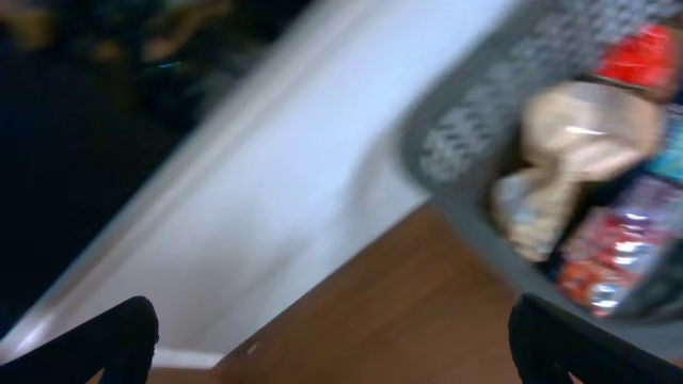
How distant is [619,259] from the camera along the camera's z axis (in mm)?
361

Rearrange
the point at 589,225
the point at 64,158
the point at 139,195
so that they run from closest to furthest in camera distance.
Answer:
the point at 589,225
the point at 139,195
the point at 64,158

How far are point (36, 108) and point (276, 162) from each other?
1.372 ft

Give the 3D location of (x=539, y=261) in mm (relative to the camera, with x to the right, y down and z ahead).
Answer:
(249, 87, 436)

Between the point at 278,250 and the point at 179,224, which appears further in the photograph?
the point at 278,250

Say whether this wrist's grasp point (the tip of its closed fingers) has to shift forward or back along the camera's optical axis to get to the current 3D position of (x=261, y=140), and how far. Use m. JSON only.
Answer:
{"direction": "forward", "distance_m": 0.355}

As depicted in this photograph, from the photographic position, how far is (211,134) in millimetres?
446

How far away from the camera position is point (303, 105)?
0.436 metres

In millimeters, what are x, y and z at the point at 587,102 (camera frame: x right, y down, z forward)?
(270, -99, 378)

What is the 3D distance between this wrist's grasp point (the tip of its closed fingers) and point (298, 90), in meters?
0.366

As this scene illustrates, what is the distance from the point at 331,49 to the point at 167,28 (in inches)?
10.28

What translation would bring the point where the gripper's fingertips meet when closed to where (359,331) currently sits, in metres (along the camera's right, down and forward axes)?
(0.032, 0.219, 0.538)

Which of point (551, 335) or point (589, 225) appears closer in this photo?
point (551, 335)

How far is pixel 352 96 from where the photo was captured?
0.452 metres

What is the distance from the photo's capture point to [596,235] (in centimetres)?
37.5

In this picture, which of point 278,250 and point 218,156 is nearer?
point 218,156

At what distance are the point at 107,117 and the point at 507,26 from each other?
0.571 m

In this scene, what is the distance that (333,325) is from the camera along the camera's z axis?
2.199 feet

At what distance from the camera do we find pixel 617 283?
14.42 inches

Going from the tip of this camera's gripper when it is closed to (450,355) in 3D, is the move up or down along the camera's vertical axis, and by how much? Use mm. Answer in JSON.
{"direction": "down", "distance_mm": 214}

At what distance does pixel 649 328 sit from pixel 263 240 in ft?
1.690

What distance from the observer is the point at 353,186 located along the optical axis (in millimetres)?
572

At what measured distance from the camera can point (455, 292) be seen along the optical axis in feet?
1.839

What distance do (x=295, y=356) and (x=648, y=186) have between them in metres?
0.630

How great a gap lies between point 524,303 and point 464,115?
36.0 centimetres

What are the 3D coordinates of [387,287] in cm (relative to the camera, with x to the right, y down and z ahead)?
(8.3, 17.3, 63.6)

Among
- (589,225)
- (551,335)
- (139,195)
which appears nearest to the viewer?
(551,335)
